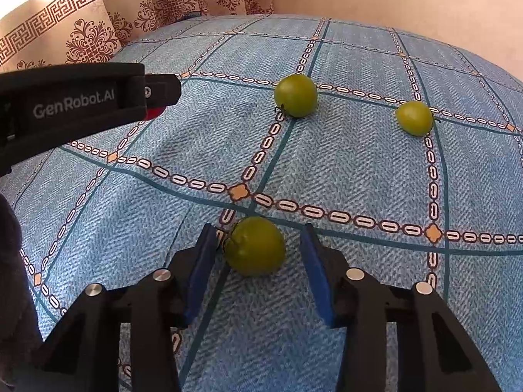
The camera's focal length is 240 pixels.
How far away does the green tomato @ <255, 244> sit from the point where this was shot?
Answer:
approx. 10.6 centimetres
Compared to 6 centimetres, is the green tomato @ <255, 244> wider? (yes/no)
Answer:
no
